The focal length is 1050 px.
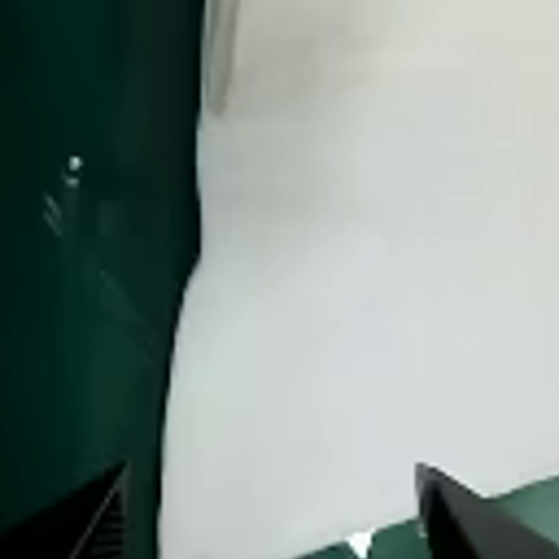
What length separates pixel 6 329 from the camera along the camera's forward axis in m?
0.242

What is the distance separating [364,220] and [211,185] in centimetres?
4.8

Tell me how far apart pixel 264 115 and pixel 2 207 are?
0.207 feet

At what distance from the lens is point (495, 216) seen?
0.983 ft

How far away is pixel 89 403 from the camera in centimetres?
26.6

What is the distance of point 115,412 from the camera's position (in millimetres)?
271

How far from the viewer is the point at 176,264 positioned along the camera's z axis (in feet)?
0.838

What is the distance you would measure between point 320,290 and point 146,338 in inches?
1.97

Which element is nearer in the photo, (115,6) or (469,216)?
(115,6)

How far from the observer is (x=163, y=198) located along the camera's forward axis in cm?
24.4

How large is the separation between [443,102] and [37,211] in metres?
0.106

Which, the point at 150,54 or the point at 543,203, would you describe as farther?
the point at 543,203

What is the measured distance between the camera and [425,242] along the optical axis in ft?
0.958

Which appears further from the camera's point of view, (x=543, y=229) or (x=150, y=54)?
(x=543, y=229)

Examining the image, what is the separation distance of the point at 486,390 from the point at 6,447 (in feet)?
0.521

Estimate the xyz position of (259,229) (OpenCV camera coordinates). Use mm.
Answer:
(-5, -12, 262)

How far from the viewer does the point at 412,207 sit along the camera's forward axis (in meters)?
0.282

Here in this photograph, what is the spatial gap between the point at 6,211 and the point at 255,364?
0.288 feet

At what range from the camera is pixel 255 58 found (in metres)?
0.235

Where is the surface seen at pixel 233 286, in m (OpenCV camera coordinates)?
(-0.012, 0.002, 0.268)

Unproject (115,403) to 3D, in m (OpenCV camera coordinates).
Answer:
(-0.042, 0.032, 0.270)
